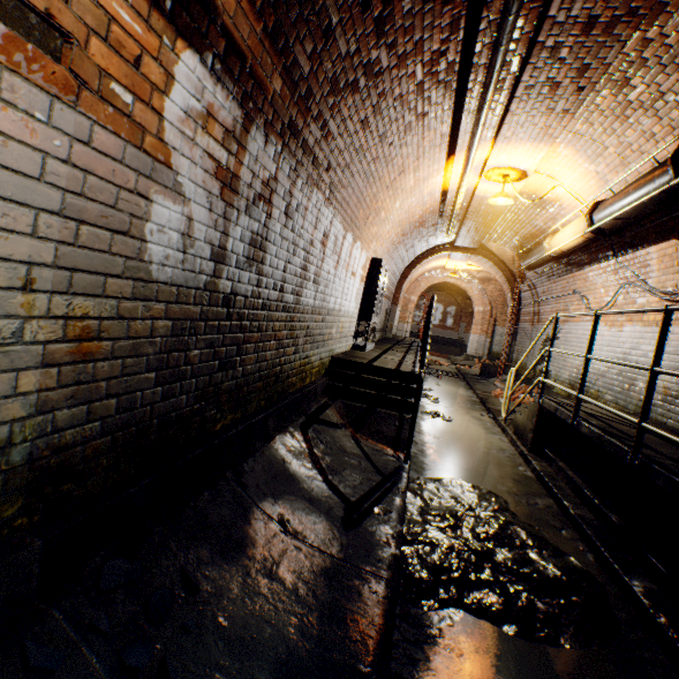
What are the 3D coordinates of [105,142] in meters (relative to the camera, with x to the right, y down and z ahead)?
(-0.91, -0.76, 1.38)

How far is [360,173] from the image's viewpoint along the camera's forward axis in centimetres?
466

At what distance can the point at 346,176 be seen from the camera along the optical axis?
432 centimetres

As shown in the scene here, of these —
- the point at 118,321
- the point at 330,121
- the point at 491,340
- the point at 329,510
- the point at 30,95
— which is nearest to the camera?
the point at 30,95

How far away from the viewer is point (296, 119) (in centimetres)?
280

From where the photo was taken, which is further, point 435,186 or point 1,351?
point 435,186

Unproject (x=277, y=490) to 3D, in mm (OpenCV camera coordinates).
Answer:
(-479, 1151, 2829)

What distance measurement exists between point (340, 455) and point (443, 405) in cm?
516

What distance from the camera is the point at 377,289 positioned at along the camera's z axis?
7541 mm

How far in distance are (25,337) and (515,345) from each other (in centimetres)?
1397

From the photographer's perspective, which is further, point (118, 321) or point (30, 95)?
point (118, 321)

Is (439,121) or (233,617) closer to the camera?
(233,617)

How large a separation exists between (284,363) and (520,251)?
839cm

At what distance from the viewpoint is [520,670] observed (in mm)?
2062

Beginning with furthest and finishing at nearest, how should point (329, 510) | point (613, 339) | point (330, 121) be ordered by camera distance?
point (613, 339)
point (330, 121)
point (329, 510)

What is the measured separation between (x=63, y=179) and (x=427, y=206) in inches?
325

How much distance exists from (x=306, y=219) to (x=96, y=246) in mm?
2384

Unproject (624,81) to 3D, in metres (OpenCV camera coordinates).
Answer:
(3.17, -2.88, 4.16)

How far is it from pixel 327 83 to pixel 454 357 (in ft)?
64.9

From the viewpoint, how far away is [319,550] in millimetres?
2455

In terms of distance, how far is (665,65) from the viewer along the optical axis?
3.75 metres

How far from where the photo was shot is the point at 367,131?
408 centimetres

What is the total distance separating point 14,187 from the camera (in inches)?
44.2
